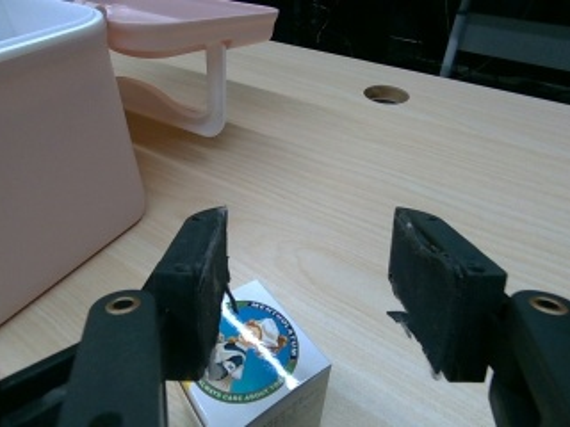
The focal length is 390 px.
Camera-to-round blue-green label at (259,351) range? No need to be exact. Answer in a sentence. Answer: The camera is separated from the round blue-green label at (259,351) by 13 centimeters.
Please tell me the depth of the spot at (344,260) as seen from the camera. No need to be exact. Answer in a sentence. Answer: In this image, the depth of the spot at (344,260) is roughly 25 centimeters.
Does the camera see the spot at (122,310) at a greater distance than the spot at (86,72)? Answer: no
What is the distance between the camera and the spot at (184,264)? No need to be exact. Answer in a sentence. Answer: The distance from the camera to the spot at (184,264) is 7 centimeters.
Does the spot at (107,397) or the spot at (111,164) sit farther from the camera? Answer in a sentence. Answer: In terms of distance to the camera, between the spot at (107,397) and the spot at (111,164) the larger belongs to the spot at (111,164).
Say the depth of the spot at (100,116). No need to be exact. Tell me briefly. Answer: The spot at (100,116) sits 21 centimeters from the camera.
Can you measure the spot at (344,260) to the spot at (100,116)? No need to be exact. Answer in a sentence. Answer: Measured point to point, the spot at (344,260) and the spot at (100,116) are 17 centimeters apart.
